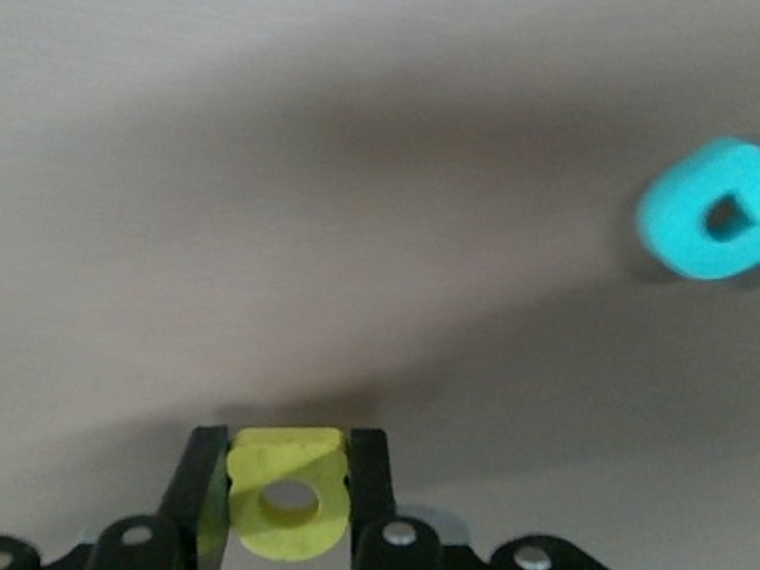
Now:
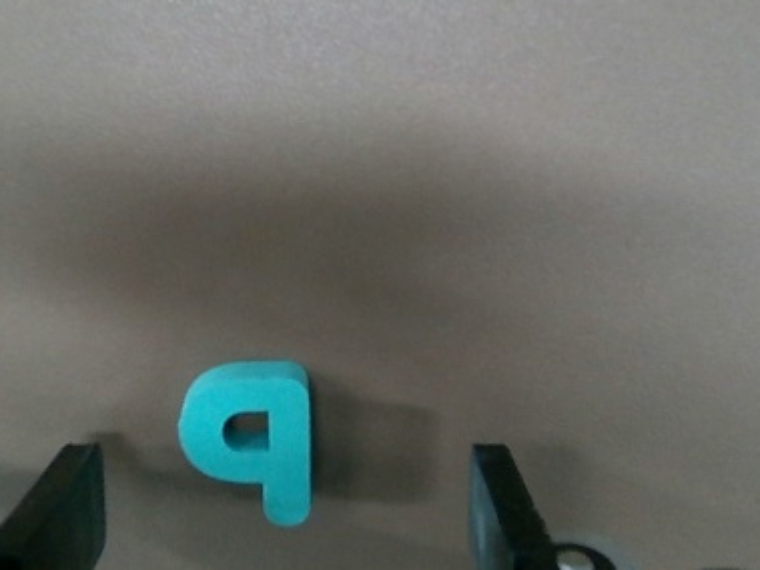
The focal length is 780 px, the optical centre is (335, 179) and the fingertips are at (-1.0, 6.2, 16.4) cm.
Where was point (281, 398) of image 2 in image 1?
[741, 171]
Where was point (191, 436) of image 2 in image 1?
[676, 253]
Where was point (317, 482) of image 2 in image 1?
out of view
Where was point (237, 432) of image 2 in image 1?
[717, 223]
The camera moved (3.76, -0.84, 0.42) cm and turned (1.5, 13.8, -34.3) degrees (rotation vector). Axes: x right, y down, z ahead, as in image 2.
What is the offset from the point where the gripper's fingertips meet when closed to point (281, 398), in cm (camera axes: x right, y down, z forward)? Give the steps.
Same point in image 1: (741, 171)
Lens distortion: small
Corrected for the turn = (741, 171) rotated by (-1.5, -13.8, 34.3) degrees = (471, 350)
Shift in x = 471 - 281 = 190 px
Pixels from centre = 471 - 335 = 136 px
Depth = (focal length * move right - pixels from centre * move ahead) / shift = (780 * 3.76 - 136 * 0.42) / 190 = (2932.8 - 57.12) / 190 = 2875.68 / 190 = 15.1 cm
Right of the camera = (x - centre x) * depth / focal length = (281 - 335) * 15.1 / 780 = -1.0 cm
Down from the camera = (y - centre y) * depth / focal length = (398 - 179) * 15.1 / 780 = 4.2 cm
From the fingertips = (right, down, depth) - fingertips = (-1.0, 4.2, 15.1) - (-1.0, 6.2, 16.4) = (0.0, -2.0, -1.3) cm
Between the fingers? no
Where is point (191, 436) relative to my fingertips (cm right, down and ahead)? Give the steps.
Same point in image 1: (676, 253)
Lens distortion: small
Corrected for the turn = (676, 253) rotated by (-1.5, -13.8, 34.3) degrees = (383, 384)
Shift in x = 383 - 191 = 192 px
Pixels from centre = 383 - 335 = 48 px
Depth = (focal length * move right - pixels from centre * move ahead) / shift = (780 * 3.76 - 48 * 0.42) / 192 = (2932.8 - 20.16) / 192 = 2912.64 / 192 = 15.2 cm
Right of the camera = (x - centre x) * depth / focal length = (191 - 335) * 15.2 / 780 = -2.8 cm
Down from the camera = (y - centre y) * depth / focal length = (436 - 179) * 15.2 / 780 = 5.0 cm
From the fingertips = (right, down, depth) - fingertips = (-2.8, 5.0, 15.2) - (-1.0, 6.2, 16.4) = (-1.8, -1.2, -1.2) cm
Between the fingers? maybe
